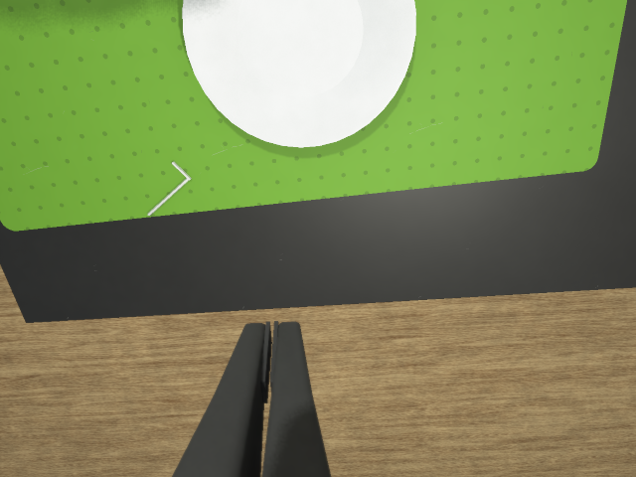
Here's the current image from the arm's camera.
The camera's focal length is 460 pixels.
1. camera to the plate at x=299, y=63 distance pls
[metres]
It's about 0.353 metres away.
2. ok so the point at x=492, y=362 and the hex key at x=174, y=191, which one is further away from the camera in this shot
The point at x=492, y=362, by depth.
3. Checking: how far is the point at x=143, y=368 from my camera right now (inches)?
Roughly 67.2 inches.
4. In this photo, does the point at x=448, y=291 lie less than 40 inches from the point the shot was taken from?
yep
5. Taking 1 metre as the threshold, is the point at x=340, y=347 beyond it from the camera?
yep
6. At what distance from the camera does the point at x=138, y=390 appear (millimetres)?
Its depth is about 1756 millimetres.
